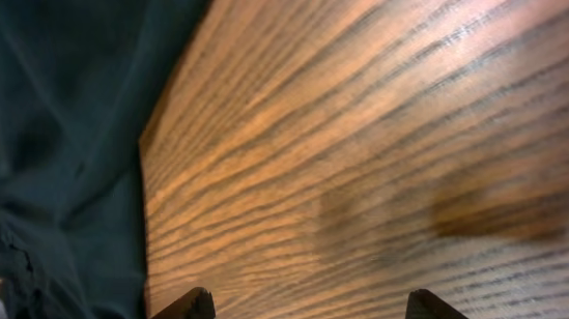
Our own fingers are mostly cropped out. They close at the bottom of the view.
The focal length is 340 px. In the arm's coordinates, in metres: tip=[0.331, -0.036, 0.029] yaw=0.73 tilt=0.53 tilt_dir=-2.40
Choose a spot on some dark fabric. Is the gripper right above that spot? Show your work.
Dark fabric: at (80, 54)
Where the gripper would land: (362, 237)
Gap right in the picture ~ -0.147 m
Gap up in the picture ~ 0.061 m
Picture right, in the arm's axes = (cos(yaw), sin(yaw)) = (cos(0.73), sin(0.73)) = (0.745, 0.667)
Picture up, in the arm's axes = (-sin(yaw), cos(yaw)) = (-0.667, 0.745)
Move = gap right * picture right + gap up * picture up = -0.147 * (0.745, 0.667) + 0.061 * (-0.667, 0.745) = (-0.150, -0.053) m
Goal = tip + move = (0.331, -0.036) + (-0.150, -0.053) = (0.181, -0.089) m
Length of the move = sqrt((-0.150)**2 + (-0.053)**2) = 0.159 m
Lined up (within 0.02 m)? 0.159 >= 0.02, so no
